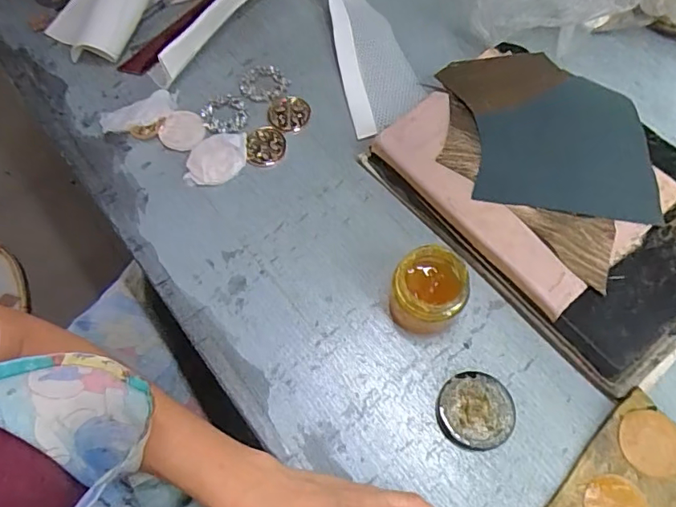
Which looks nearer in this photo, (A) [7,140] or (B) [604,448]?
(B) [604,448]

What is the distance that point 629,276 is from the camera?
0.40 m

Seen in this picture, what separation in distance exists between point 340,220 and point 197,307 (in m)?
0.15

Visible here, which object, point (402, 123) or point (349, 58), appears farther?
point (349, 58)

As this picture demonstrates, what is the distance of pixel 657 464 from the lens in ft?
1.22

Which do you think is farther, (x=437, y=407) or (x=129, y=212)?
(x=129, y=212)

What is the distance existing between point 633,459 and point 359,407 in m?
0.21

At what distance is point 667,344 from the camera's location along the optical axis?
0.40 m

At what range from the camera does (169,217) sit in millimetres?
482

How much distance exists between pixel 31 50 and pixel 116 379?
17.96 inches

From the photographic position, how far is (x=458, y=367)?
41.6 cm

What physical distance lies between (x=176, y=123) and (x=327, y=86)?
0.536ft

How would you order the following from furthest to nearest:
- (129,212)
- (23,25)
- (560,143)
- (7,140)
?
(7,140), (23,25), (129,212), (560,143)

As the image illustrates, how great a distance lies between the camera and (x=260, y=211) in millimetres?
483

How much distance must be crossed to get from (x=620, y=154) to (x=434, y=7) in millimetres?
280

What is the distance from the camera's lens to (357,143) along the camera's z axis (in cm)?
50.8

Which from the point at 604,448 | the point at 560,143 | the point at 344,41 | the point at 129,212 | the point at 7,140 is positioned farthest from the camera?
the point at 7,140

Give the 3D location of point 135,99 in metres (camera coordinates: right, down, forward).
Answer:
(-0.219, -0.166, 0.544)

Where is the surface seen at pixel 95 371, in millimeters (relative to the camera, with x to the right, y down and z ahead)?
(-155, 76, 322)

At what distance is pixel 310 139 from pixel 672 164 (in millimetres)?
332

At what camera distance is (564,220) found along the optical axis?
1.365ft

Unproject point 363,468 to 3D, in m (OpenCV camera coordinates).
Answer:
(0.019, 0.164, 0.384)

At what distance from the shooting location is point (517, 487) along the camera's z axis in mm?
376
